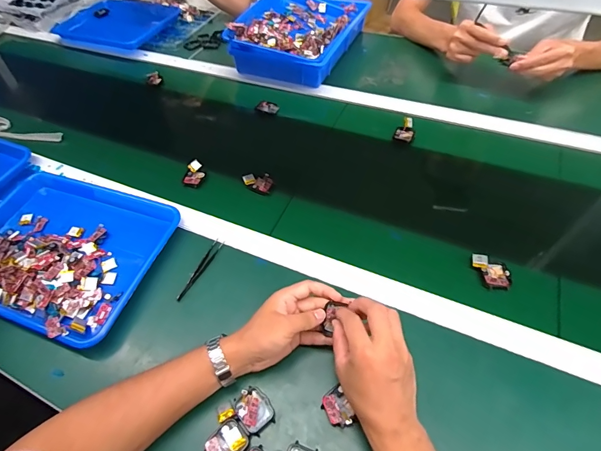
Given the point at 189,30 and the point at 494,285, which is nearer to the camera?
the point at 494,285

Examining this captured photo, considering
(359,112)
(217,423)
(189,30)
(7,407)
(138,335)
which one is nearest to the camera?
(217,423)

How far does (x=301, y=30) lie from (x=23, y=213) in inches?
28.72

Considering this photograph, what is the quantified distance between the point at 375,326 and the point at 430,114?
22.34 inches

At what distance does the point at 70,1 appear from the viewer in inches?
41.25

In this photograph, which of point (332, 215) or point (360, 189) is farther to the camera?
point (360, 189)

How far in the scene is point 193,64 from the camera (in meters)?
0.921

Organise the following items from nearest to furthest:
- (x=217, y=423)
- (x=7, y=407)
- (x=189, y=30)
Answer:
(x=217, y=423) < (x=7, y=407) < (x=189, y=30)

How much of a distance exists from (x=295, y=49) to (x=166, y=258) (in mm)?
533

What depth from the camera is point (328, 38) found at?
85.1cm

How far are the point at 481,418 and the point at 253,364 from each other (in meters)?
0.266

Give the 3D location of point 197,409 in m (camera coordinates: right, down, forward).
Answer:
(-0.121, 0.214, 0.412)

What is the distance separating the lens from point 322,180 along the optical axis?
53.75 inches

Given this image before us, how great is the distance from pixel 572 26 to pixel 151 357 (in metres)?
1.140

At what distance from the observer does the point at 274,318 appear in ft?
1.385

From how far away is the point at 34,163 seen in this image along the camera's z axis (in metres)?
0.669

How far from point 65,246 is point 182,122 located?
4.826 ft

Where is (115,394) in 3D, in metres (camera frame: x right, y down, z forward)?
(-0.198, 0.181, 0.371)

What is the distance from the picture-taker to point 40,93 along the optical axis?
1164mm

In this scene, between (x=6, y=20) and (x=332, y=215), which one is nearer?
(x=332, y=215)

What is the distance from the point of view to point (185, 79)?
1.121 metres

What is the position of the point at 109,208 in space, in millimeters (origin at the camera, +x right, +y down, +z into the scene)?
(-327, -29, 593)

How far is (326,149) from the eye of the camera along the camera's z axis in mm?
1329
